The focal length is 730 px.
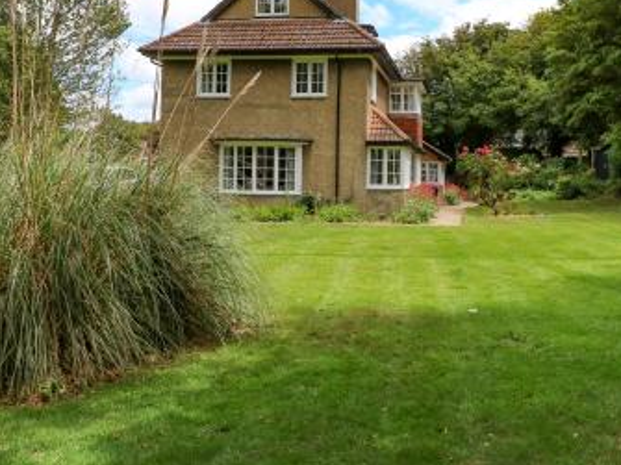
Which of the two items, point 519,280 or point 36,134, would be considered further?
point 519,280

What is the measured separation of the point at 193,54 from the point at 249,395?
1863 cm

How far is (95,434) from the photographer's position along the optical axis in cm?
481

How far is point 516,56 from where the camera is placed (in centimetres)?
4486

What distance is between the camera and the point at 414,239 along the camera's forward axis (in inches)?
625

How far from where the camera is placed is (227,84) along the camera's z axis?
930 inches

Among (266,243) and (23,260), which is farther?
(266,243)

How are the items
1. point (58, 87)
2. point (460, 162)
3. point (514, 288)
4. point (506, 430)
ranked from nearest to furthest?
1. point (506, 430)
2. point (58, 87)
3. point (514, 288)
4. point (460, 162)

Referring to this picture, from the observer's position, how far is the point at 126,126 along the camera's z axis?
289 inches

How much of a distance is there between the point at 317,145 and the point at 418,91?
8.11 m

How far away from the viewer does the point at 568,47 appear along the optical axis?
29047mm

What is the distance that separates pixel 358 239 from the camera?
15.9 metres

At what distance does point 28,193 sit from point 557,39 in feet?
91.7

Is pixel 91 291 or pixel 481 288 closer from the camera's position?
pixel 91 291

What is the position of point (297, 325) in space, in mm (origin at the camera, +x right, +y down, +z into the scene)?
(-124, 944, 7694)

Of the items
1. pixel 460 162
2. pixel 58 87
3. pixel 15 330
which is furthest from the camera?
pixel 460 162

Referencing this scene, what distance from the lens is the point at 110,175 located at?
6.35m

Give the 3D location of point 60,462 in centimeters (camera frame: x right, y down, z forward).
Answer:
(-143, 131, 441)

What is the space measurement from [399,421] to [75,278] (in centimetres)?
266

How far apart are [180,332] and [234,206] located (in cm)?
166

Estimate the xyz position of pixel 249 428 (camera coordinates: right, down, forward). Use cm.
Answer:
(-39, 125, 486)

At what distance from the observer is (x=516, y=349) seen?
6.51 metres

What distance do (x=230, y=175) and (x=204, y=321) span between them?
17.1m
